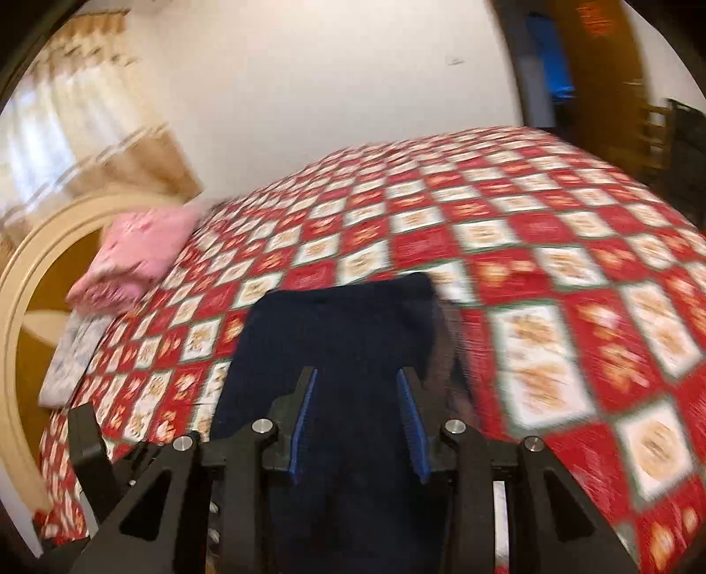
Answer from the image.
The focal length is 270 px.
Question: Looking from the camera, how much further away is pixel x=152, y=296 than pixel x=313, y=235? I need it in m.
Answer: 0.103 m

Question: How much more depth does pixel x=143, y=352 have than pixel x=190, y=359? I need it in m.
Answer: 0.076 m

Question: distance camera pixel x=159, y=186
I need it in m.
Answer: 1.205 m

